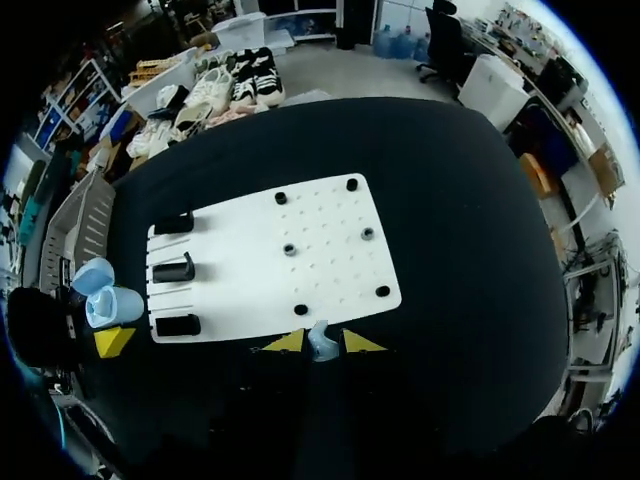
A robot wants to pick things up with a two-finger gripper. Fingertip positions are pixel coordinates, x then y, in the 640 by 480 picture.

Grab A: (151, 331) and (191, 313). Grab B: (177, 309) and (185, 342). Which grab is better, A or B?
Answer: B

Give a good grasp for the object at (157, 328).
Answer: [[179, 307], [186, 344]]

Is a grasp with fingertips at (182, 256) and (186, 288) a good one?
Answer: Yes

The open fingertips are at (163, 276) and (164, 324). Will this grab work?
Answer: No

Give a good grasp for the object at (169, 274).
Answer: [[180, 256], [182, 292]]

